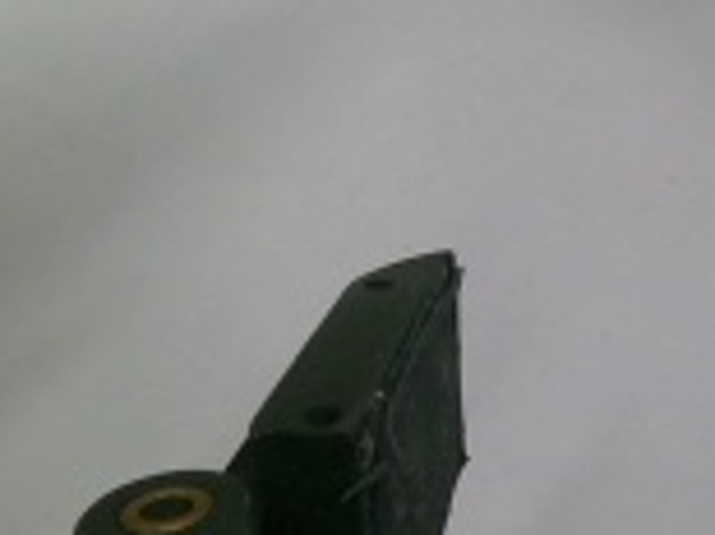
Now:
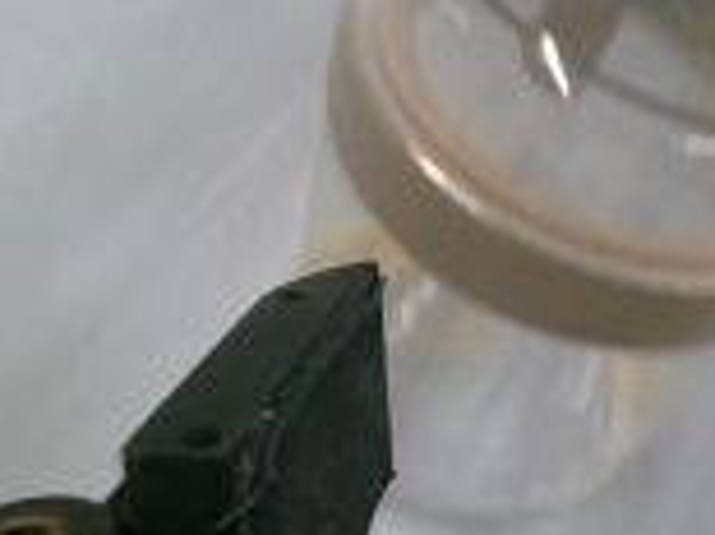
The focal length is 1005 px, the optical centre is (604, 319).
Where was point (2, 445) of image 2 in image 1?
[226, 55]
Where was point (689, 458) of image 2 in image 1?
out of view
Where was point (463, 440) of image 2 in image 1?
[594, 143]
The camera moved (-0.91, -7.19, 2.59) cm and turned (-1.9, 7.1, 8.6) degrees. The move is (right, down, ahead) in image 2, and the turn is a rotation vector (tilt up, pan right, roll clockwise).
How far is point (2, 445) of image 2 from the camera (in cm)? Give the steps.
Match in image 1: (226, 55)
Lens distortion: small
With the camera's turn undone = (226, 55) rotated by (1.9, -7.1, -8.6) degrees = (31, 76)
Shift in y = 76 - 445 = -369 px
Pixels from centre = 76 - 319 = -243 px
Depth = (focal length · move down - pixels from centre · move ahead) / shift = (1005 · (-7.19) - (-243) · 2.59) / (-369) = (-7225.95 - (-629.37)) / (-369) = -6596.58 / (-369) = 17.9 cm
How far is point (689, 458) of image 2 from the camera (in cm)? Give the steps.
Match in image 1: out of view, so can't triangulate
Depth by eye ≈ 22.6 cm
